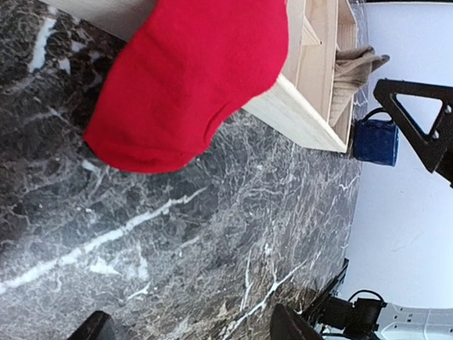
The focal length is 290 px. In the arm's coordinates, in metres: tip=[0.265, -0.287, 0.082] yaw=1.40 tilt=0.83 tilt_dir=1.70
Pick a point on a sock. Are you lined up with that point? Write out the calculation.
Sock: at (209, 49)
Spot straight below the gripper: (88, 253)
Error right in the picture: about 0.031 m
Error up in the picture: about 0.093 m
Picture right, in the arm's axes = (cos(yaw), sin(yaw)) = (cos(1.40), sin(1.40)) = (0.170, 0.985)
Picture up, in the arm's axes = (-sin(yaw), cos(yaw)) = (-0.985, 0.170)
Move = error right * picture right + error up * picture up = 0.031 * (0.170, 0.985) + 0.093 * (-0.985, 0.170) = (-0.086, 0.046) m
New position = tip + move = (0.265, -0.287) + (-0.086, 0.046) = (0.179, -0.241) m
Distance to move = sqrt((-0.086)^2 + 0.046^2) = 0.098 m
Lined up (within 0.02 m)? 0.098 >= 0.02, so no
